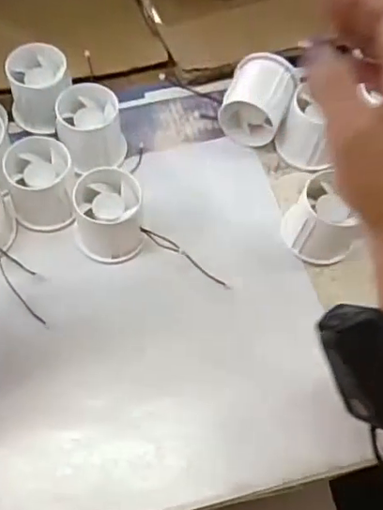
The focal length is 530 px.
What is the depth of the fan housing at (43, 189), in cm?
41.7
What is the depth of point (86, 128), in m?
0.416
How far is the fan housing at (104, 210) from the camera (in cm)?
40.8
